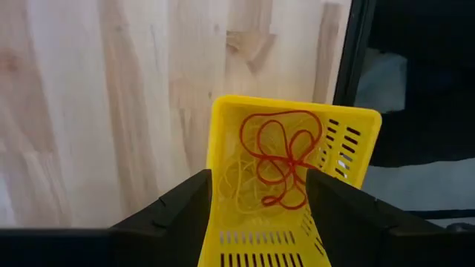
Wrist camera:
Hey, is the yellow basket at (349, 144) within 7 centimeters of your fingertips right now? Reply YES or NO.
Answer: NO
